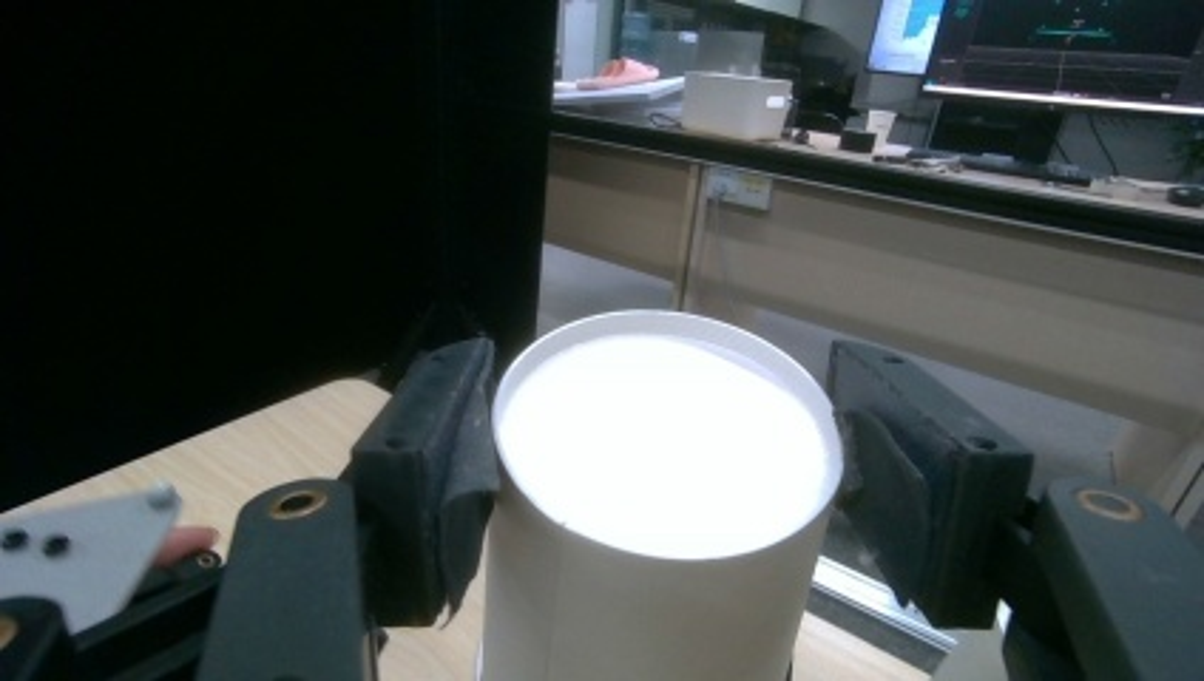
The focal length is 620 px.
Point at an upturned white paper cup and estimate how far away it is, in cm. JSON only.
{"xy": [660, 469], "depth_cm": 8.6}
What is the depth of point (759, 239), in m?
1.61
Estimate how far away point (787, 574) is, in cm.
8.0
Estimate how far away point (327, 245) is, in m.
1.15
